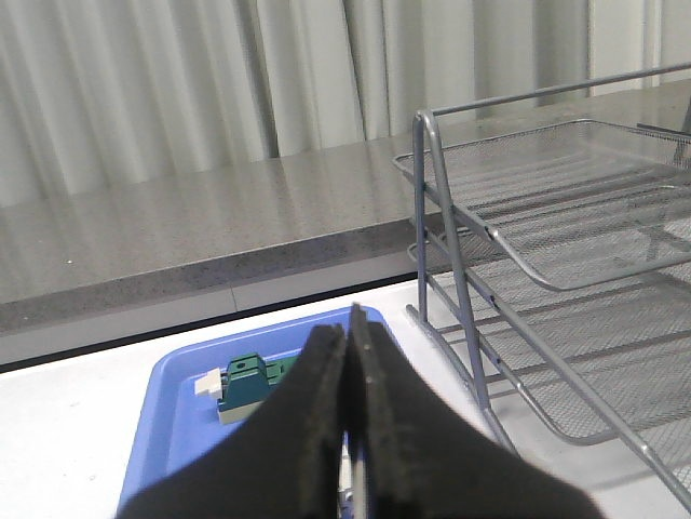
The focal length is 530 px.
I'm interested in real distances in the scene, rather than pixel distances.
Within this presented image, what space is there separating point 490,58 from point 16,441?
126.5cm

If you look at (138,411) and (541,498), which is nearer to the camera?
(541,498)

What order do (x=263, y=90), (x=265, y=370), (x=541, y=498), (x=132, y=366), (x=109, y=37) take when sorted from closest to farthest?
(x=541, y=498) → (x=265, y=370) → (x=132, y=366) → (x=109, y=37) → (x=263, y=90)

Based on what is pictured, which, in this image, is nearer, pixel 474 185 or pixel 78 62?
pixel 474 185

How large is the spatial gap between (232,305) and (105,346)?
0.578ft

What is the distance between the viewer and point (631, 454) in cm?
41.8

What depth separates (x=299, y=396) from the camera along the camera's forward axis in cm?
8.5

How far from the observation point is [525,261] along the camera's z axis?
364mm

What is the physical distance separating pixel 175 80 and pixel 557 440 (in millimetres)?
1091

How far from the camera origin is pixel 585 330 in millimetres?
551

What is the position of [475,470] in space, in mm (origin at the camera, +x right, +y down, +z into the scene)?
(16, 28, 64)

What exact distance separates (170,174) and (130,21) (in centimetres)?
35.4

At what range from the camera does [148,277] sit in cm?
68.7

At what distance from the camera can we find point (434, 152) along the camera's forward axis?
440 millimetres

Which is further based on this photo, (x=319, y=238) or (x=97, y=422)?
(x=319, y=238)

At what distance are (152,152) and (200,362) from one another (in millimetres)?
811

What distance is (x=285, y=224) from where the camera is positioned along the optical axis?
2.606ft

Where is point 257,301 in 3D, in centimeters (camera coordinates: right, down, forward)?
(-12.4, 9.1, 73.9)

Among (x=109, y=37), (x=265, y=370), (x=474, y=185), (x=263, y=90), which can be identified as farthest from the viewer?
(x=263, y=90)

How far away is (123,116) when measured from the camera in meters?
1.219

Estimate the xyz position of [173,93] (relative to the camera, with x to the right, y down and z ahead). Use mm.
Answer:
(-401, -329, 1235)

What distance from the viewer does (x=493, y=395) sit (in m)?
0.507

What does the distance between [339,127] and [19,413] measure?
3.036ft
